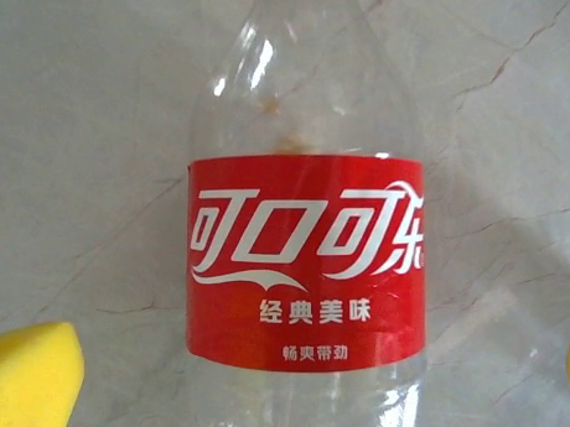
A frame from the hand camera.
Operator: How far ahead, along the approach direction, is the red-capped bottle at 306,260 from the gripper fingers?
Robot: Still 1.3 cm.
